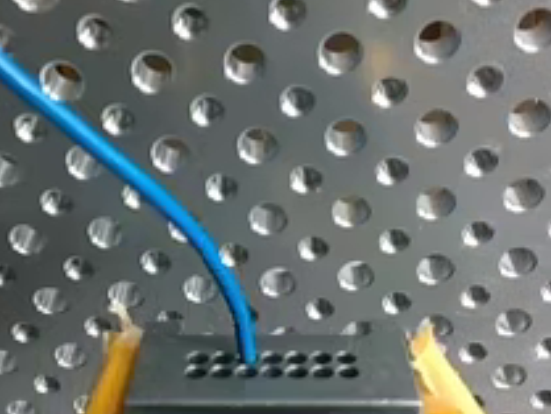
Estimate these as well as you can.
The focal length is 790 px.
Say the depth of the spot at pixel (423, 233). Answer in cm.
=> 19.6
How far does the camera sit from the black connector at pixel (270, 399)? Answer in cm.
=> 11.5
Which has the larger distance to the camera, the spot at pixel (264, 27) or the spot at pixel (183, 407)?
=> spot at pixel (264, 27)
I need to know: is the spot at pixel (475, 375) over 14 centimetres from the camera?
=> Yes.
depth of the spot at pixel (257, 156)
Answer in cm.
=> 18.7
